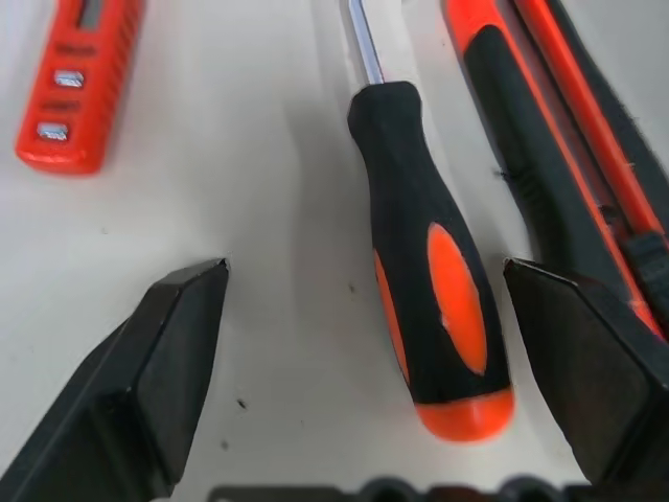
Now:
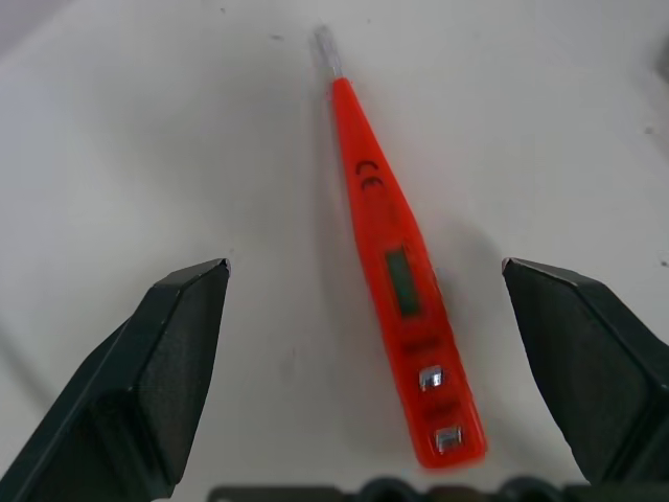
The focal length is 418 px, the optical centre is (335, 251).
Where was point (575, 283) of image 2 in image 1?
on the gripper
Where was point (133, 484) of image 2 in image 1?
on the gripper
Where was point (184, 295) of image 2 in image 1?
on the gripper
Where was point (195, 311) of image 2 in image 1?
on the gripper
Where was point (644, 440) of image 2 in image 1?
on the gripper
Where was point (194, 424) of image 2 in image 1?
on the gripper
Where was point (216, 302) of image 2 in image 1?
on the gripper
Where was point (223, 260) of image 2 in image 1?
on the gripper
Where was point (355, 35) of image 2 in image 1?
out of view
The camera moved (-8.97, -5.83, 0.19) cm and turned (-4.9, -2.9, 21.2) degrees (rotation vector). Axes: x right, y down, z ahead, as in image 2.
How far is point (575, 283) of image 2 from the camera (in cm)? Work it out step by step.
Match in image 1: it moves with the camera, so can't triangulate
Depth by eye ≈ 7.6 cm
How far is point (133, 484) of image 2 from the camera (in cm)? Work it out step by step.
Match in image 1: it moves with the camera, so can't triangulate
Depth by eye ≈ 6.3 cm
